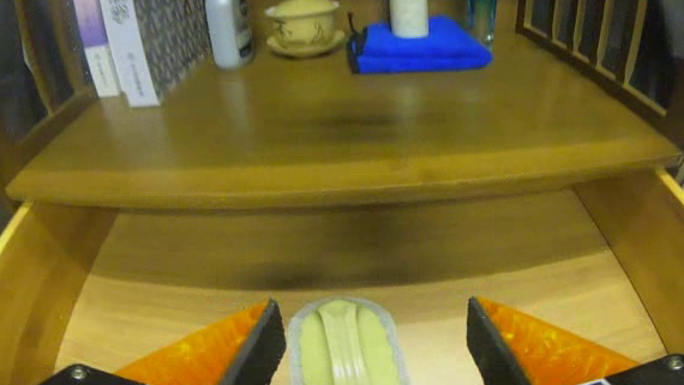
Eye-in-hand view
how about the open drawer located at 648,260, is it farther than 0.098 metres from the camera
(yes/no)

yes

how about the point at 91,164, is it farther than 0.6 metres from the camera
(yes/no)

no

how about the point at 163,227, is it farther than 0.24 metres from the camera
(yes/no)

yes

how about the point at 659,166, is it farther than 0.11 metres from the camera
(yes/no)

yes

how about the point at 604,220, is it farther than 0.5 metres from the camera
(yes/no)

no

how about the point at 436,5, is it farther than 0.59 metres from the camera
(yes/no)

no

